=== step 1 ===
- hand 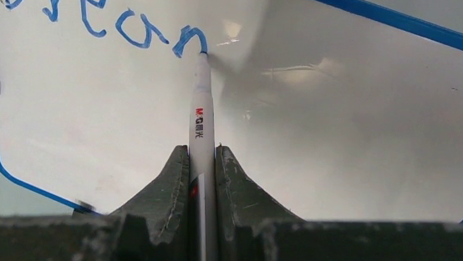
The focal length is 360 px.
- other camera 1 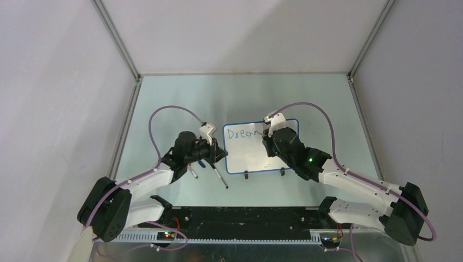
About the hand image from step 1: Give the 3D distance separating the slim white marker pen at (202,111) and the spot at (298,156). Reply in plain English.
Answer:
82 millimeters
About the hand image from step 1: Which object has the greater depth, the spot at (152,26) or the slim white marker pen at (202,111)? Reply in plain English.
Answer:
the spot at (152,26)
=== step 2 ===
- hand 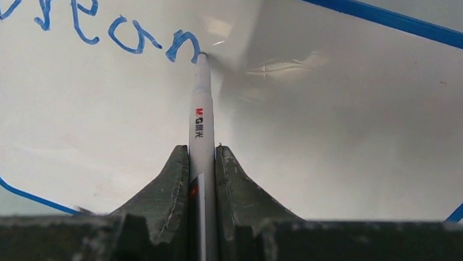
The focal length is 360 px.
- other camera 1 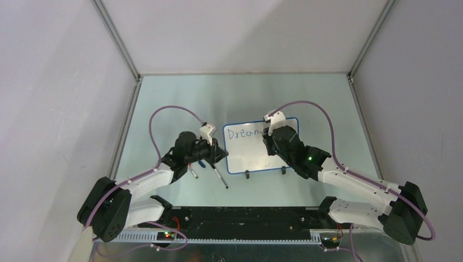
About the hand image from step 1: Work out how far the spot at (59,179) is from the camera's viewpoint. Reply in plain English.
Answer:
The camera is 266 millimeters from the spot at (59,179).
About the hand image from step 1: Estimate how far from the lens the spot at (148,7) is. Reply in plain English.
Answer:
Maybe 170 millimeters.
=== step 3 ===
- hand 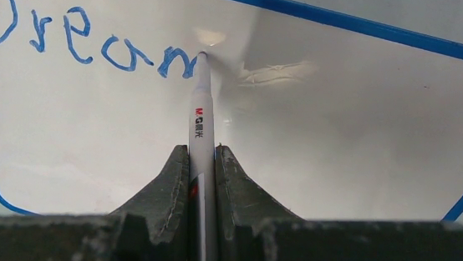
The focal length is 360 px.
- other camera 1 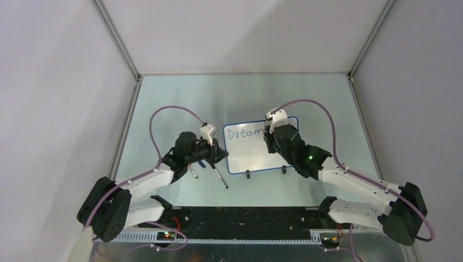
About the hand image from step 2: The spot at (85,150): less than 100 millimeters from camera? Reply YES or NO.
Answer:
NO
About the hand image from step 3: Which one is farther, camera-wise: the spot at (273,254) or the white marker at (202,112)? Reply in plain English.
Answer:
It's the white marker at (202,112).
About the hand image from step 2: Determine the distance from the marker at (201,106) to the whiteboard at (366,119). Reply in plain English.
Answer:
They're about 89 millimeters apart.
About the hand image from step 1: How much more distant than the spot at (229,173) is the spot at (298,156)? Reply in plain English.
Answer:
My estimate is 98 millimeters.
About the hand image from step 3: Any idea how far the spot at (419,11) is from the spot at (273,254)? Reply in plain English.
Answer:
They're about 387 millimeters apart.
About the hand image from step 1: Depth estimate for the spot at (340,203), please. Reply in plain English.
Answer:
Close to 221 millimeters.
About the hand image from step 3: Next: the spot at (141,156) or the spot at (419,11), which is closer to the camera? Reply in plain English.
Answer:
The spot at (141,156).
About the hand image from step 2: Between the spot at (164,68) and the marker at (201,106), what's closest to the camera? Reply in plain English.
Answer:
The marker at (201,106) sits closer.
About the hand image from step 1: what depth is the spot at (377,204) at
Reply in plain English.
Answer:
About 215 millimeters from the camera.
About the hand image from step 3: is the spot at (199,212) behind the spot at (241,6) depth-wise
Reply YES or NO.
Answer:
NO
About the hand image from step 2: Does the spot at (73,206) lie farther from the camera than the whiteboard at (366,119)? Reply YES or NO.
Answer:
YES
